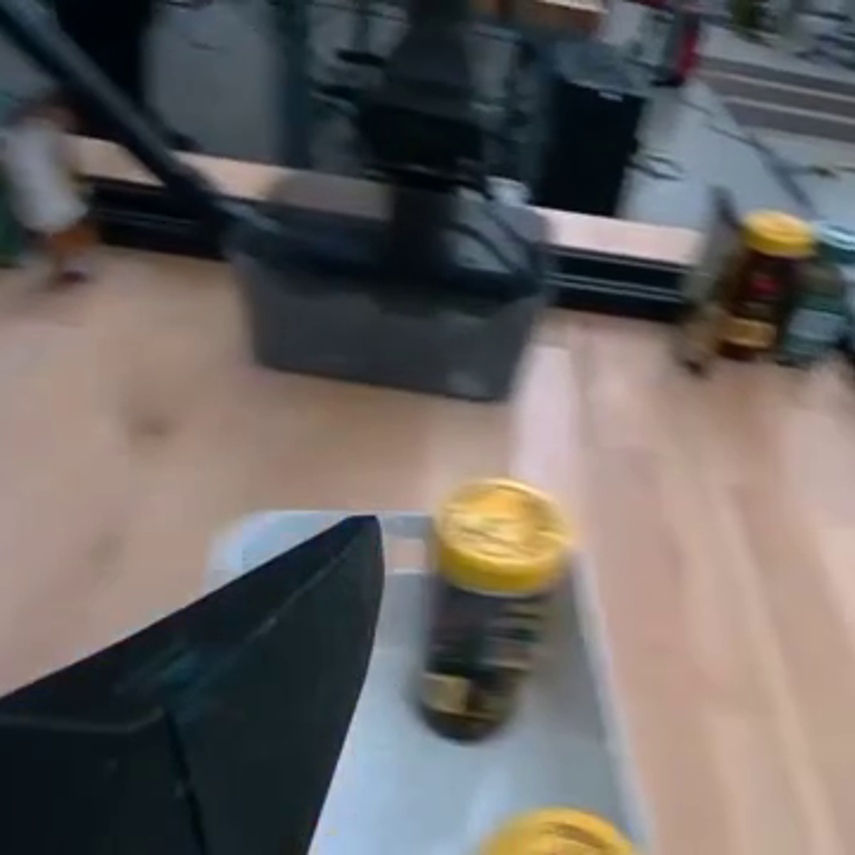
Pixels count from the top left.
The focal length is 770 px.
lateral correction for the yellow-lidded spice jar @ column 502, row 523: Left.
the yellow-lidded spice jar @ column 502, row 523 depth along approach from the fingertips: 14.9cm.
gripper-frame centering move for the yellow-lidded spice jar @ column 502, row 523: 2.5cm to the left, 7.5cm down.
